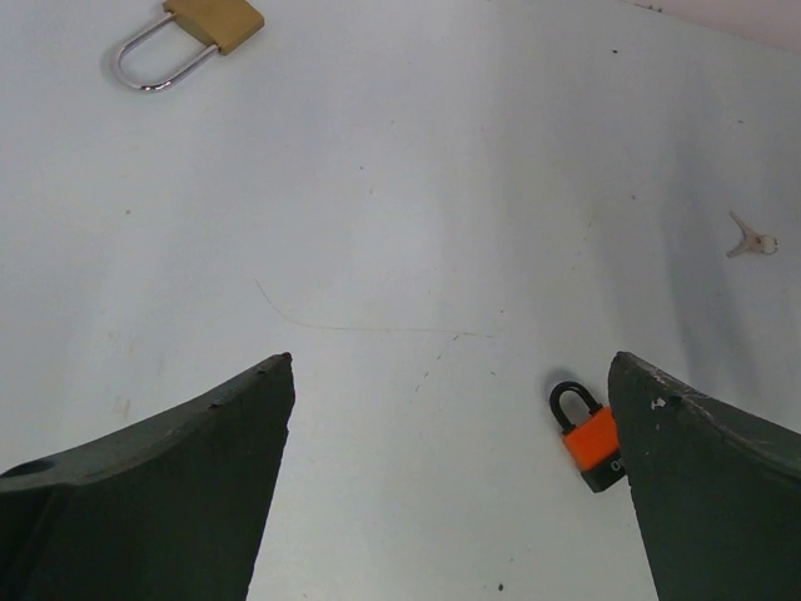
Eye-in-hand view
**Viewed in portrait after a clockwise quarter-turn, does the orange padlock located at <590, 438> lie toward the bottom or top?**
bottom

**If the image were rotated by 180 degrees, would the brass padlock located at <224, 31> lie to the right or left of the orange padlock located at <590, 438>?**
right

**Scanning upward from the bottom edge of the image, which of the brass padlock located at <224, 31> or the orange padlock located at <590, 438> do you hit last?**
the brass padlock

